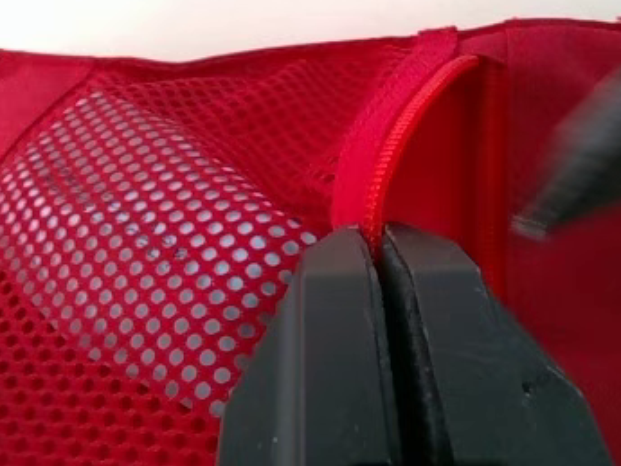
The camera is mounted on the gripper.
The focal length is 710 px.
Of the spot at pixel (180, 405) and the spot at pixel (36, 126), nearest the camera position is the spot at pixel (180, 405).
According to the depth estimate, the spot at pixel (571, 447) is 6.0 cm from the camera.
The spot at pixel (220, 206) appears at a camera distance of 14.0 cm.
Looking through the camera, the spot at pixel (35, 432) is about 12.7 cm away.
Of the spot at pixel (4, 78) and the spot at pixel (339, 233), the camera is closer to the spot at pixel (339, 233).
